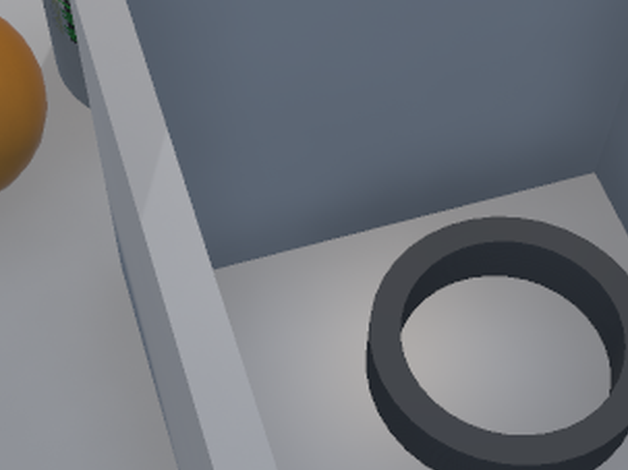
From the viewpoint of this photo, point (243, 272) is 504 millimetres away.
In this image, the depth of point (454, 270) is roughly 495 millimetres.
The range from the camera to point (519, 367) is 485 millimetres.
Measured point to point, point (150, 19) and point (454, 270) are 167 millimetres apart.
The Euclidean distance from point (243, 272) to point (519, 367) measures 107 millimetres.
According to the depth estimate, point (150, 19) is 383 millimetres from the camera.
